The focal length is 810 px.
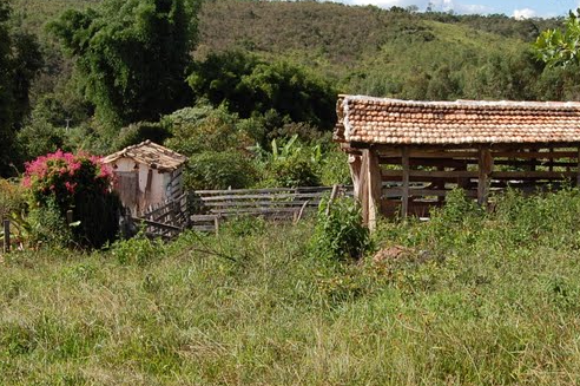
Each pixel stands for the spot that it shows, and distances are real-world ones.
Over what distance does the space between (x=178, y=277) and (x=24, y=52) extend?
2142 centimetres

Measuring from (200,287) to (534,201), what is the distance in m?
6.40

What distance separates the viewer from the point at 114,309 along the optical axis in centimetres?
790

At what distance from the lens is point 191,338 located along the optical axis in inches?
278

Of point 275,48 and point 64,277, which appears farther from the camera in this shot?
point 275,48

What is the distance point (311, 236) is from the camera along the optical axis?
12.4 meters

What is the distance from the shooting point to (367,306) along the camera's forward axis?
26.2 feet

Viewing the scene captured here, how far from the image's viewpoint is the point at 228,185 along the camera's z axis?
2668cm

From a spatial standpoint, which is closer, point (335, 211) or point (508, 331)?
point (508, 331)

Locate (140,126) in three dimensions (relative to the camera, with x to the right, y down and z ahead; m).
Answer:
(-6.69, -2.95, 36.53)

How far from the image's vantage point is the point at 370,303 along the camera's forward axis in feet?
26.8

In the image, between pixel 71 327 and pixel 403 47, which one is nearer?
pixel 71 327

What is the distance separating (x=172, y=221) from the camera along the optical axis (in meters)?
19.9

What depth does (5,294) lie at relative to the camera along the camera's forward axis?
910 centimetres

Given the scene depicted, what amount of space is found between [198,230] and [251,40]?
2432 inches

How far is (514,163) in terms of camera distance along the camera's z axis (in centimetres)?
1812

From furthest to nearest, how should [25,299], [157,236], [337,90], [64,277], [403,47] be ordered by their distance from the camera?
[403,47]
[337,90]
[157,236]
[64,277]
[25,299]

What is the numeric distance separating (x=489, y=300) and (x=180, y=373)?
3.04 metres

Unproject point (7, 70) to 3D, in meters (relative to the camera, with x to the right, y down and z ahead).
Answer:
(-9.66, -4.18, 27.92)

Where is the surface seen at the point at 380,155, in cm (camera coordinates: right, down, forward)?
(187, -78, 1689)

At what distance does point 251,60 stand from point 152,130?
10434 millimetres

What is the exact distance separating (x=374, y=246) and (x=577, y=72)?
38.3 m

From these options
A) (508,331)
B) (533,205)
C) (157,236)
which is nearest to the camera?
(508,331)
